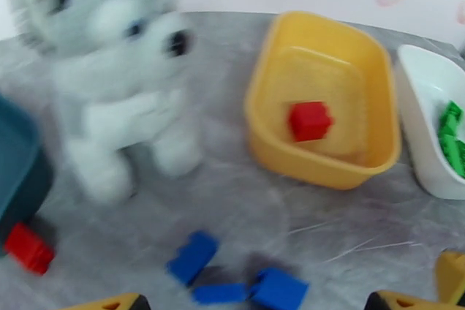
**Question:** Quick check: the single red brick wider than 10 cm?
**Answer:** No

**Question:** Which is at a greater distance from the camera, the grey-and-white plush dog or the dark teal tray?
**Answer:** The dark teal tray is deeper.

